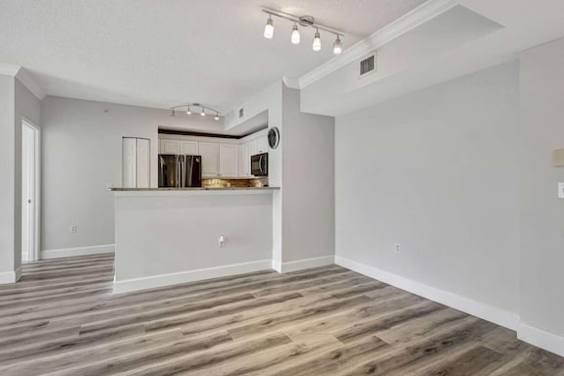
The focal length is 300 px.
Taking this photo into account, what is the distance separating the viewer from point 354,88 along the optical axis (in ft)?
10.8

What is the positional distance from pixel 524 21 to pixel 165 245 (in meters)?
3.97

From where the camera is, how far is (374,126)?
153 inches

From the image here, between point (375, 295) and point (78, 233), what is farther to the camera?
point (78, 233)

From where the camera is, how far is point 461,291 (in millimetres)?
2897

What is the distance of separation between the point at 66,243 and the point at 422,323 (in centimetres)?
558

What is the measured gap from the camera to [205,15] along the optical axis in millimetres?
2528

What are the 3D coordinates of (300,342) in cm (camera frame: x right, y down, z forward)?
(15, 122, 236)

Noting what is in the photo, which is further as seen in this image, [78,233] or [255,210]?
[78,233]

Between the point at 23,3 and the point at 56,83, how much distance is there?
7.89 ft

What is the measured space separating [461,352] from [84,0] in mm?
3931

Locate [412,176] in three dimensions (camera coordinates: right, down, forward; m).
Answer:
(1.50, -0.13, 3.37)

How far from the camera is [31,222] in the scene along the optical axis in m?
4.88

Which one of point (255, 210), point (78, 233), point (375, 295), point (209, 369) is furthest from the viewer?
point (78, 233)

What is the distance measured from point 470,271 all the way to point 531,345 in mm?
709

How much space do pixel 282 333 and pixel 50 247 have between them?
4.67 meters

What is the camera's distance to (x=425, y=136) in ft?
10.6

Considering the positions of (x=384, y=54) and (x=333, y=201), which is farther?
(x=333, y=201)

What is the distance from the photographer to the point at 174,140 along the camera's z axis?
6.33 meters

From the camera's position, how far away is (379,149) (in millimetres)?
3824

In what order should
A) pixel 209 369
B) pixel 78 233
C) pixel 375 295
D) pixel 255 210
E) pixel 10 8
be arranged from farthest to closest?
1. pixel 78 233
2. pixel 255 210
3. pixel 375 295
4. pixel 10 8
5. pixel 209 369

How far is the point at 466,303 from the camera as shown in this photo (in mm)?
2841

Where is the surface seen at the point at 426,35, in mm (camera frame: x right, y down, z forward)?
(1213, -1281, 2444)
